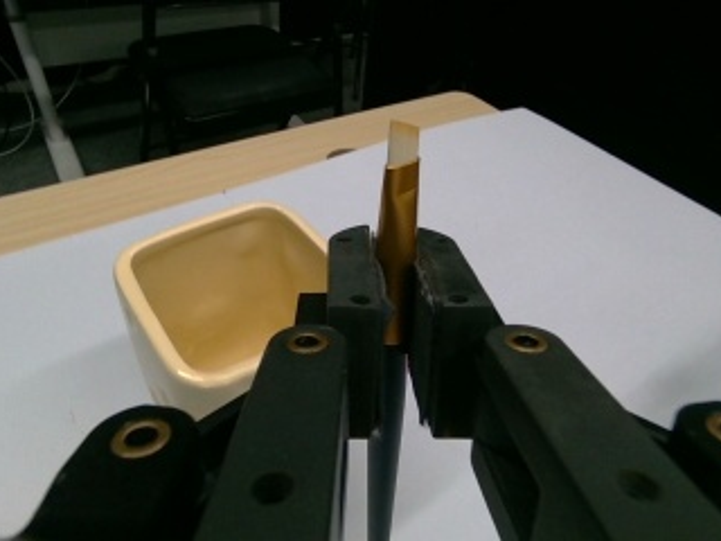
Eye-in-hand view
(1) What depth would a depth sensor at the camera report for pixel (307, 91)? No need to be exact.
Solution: Approximately 1120 mm.
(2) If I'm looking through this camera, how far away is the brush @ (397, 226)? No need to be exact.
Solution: Approximately 98 mm.
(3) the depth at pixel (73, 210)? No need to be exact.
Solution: Approximately 409 mm.
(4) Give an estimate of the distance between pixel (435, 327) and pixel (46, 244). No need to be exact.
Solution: Approximately 360 mm.
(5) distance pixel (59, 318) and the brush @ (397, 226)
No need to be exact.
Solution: Approximately 288 mm.
